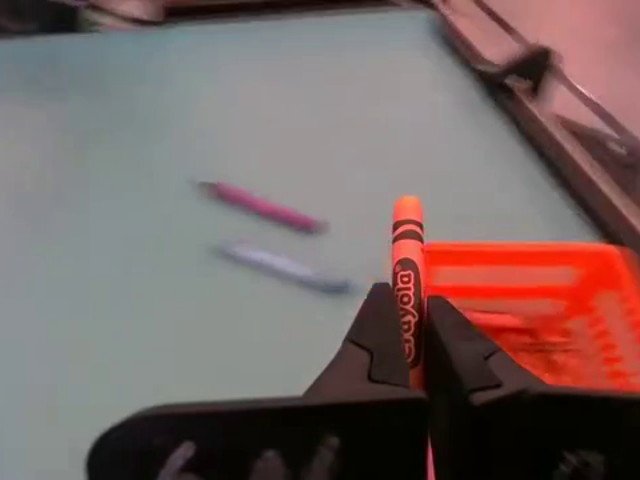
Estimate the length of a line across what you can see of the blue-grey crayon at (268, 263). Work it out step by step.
True size ≈ 8.6 cm
Edge pixels: (220, 247), (350, 290)
Size in the image = √((350 - 220)² + (290 - 247)²) = 137 px
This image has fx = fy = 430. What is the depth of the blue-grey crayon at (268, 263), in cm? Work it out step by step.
Depth = focal length · true size / size in the image = 430 · 8.6 / 137 = 27.0 cm
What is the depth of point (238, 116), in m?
0.34
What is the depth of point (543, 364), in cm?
22.5
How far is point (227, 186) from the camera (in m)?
0.30
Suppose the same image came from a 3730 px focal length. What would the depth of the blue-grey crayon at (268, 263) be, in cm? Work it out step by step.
Depth = focal length · true size / size in the image = 3730 · 8.6 / 137 = 234.1 cm
